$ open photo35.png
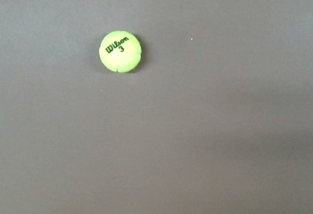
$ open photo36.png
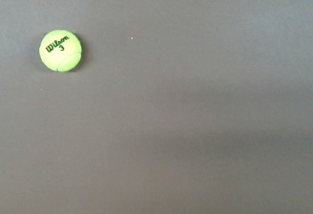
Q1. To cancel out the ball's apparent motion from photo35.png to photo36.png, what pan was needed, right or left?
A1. Left.

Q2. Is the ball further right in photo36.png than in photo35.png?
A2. No.

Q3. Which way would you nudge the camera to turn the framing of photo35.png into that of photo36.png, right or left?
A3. Right.

